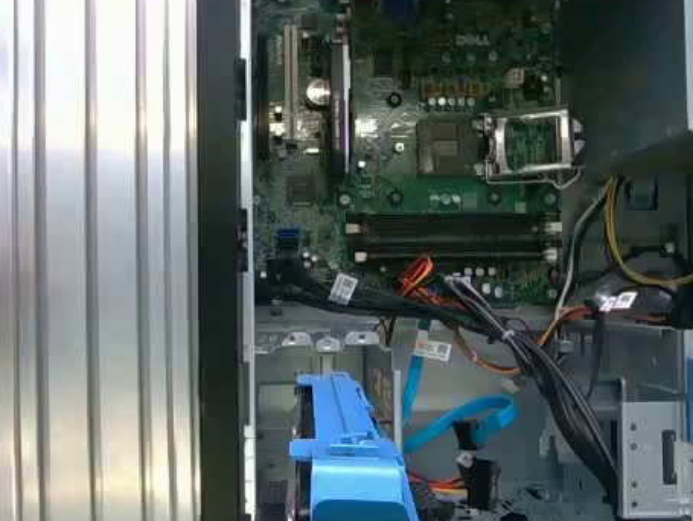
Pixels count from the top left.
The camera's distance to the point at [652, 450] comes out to 32.3 cm.
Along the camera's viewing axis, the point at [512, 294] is 47.1 cm out.
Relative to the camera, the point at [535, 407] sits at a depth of 48.4 cm.
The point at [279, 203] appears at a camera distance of 45.7 cm.
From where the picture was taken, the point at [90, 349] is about 45.8 cm away.
